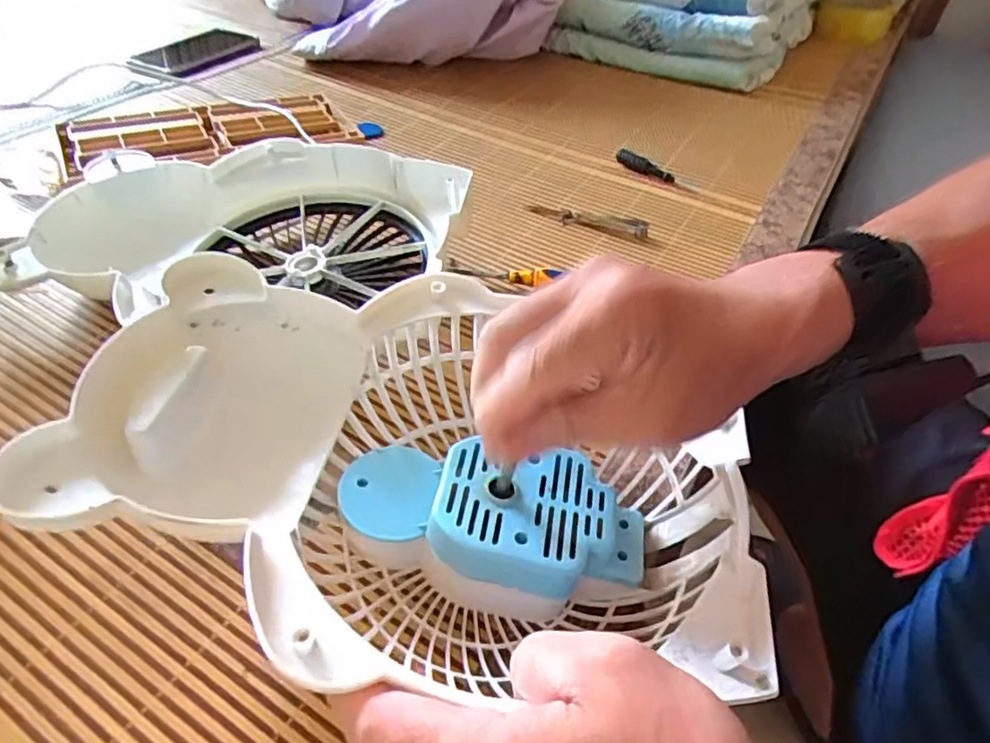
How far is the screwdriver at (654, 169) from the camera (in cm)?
68.0
